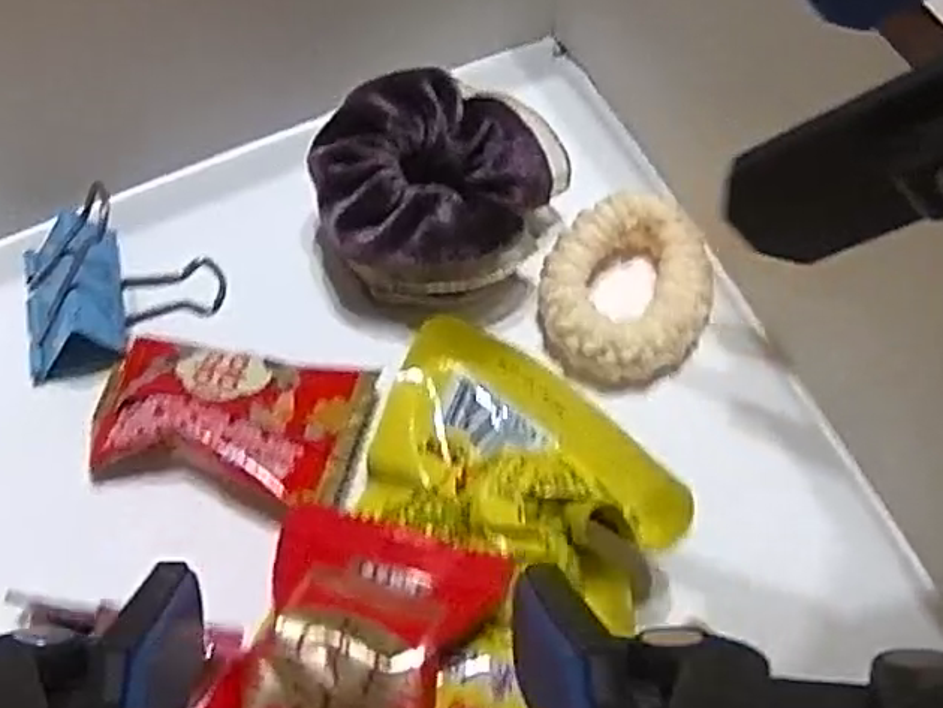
Width-wise, the dark scrunchie comes in at 59 millimeters.
The blue clip at column 78, row 321 sits 274 millimeters from the camera.
